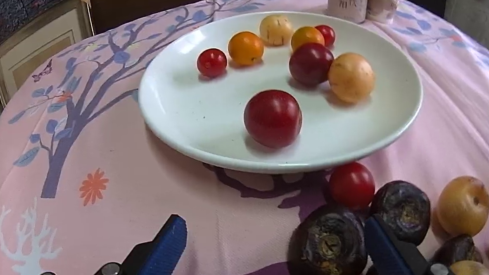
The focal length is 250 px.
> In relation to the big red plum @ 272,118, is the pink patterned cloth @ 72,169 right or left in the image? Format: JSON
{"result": "left"}
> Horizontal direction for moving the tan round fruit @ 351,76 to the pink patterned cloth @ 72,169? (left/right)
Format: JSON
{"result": "left"}
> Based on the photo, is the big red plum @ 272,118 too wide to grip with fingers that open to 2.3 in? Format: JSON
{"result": false}
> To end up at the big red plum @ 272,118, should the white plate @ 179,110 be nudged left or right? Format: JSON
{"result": "right"}
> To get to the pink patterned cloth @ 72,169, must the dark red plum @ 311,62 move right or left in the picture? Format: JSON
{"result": "left"}
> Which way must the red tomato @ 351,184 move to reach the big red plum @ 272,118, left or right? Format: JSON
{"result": "left"}
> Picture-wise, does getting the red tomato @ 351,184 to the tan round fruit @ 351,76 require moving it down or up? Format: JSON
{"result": "up"}
